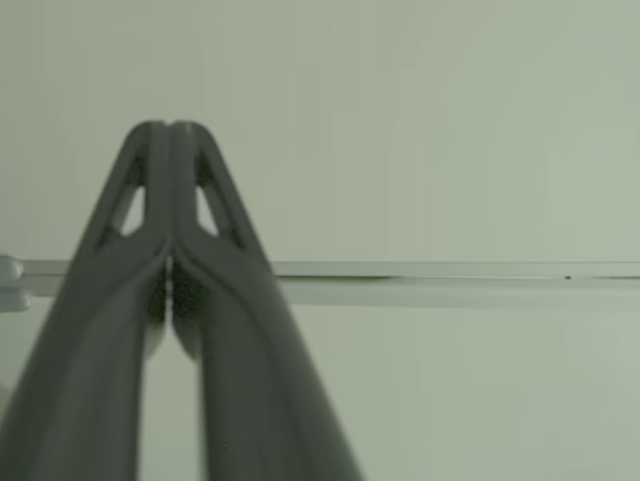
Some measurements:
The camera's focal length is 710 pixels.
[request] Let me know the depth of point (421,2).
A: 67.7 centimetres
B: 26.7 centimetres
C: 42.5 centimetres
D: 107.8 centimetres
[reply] A
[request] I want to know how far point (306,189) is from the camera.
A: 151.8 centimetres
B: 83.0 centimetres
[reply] B
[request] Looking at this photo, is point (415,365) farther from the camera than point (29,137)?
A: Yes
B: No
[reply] A
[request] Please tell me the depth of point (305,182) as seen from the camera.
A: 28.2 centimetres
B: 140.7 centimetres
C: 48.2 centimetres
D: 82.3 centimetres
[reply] D
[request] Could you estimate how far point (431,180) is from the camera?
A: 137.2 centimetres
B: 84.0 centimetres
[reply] B
